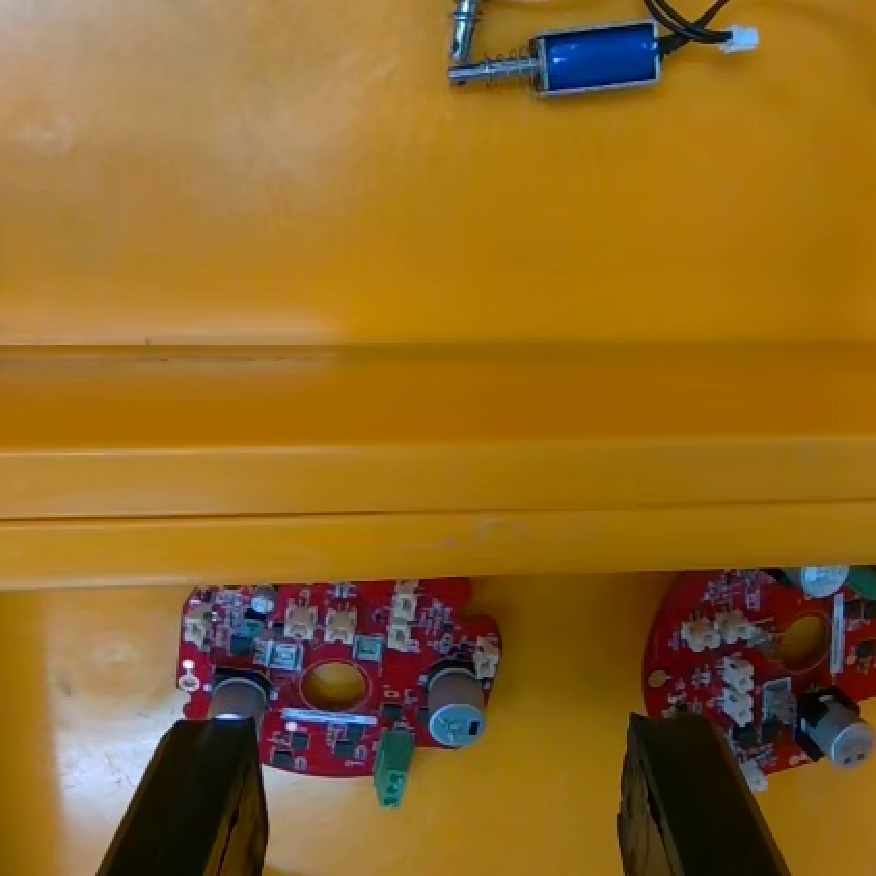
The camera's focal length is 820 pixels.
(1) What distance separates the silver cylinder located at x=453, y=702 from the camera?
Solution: 8.9in
